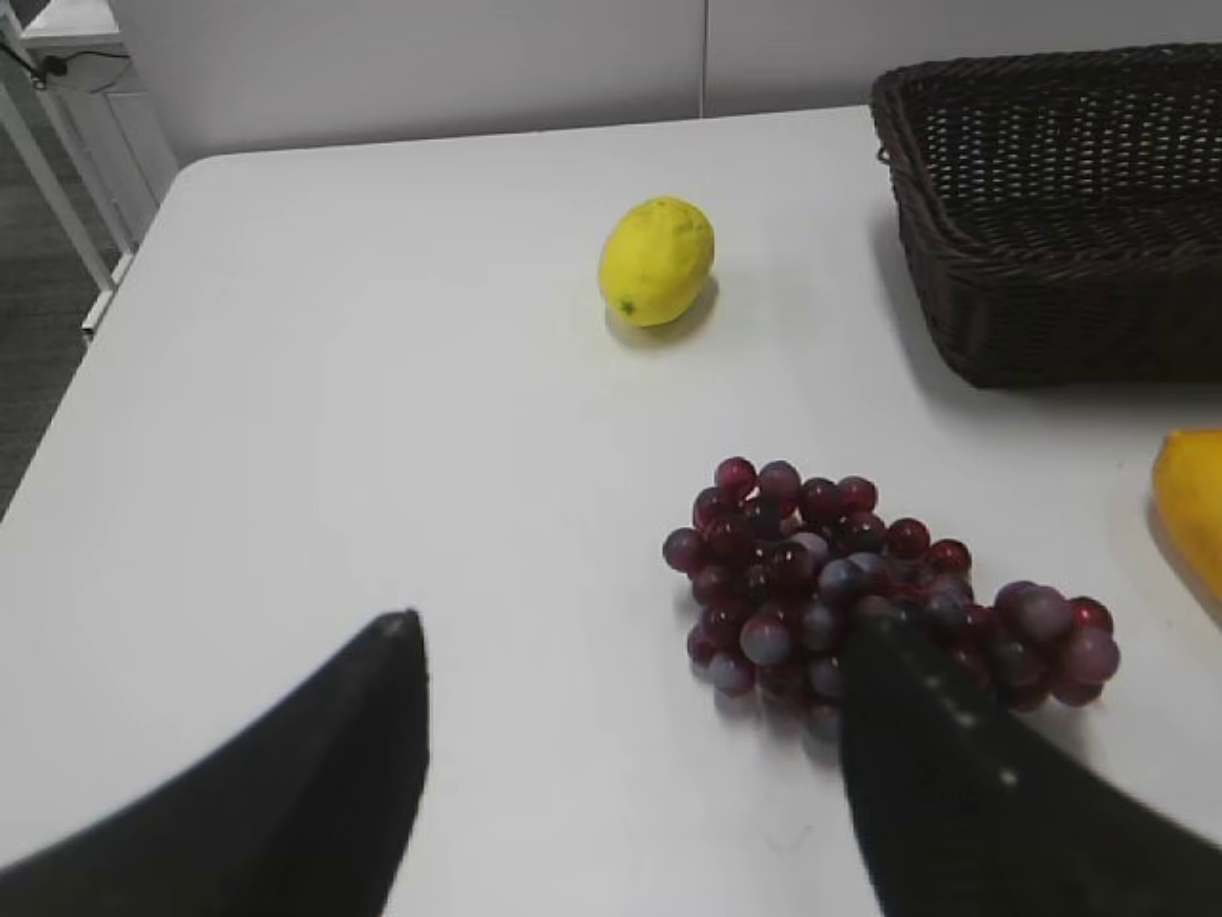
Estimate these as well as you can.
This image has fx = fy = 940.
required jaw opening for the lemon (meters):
0.056
